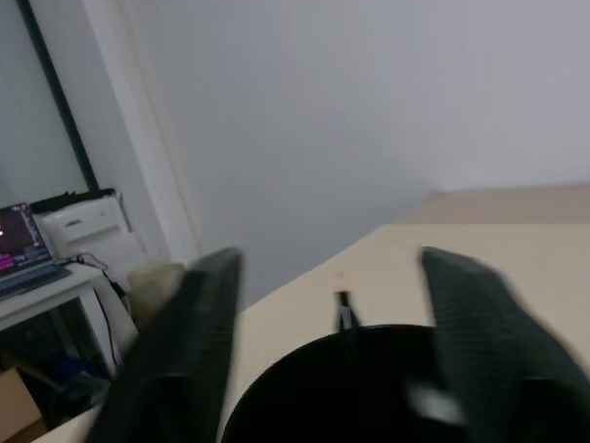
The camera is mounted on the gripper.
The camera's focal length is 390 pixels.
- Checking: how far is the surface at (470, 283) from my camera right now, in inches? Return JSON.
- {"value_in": 3.1}
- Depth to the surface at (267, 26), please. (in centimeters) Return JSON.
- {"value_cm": 88.1}
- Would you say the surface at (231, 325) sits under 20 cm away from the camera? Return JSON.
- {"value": true}
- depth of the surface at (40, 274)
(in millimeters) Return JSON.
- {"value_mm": 1136}
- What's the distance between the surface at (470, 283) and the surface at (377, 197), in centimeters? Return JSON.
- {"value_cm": 79.1}
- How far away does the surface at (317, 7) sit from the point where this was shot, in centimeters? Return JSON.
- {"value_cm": 79.2}
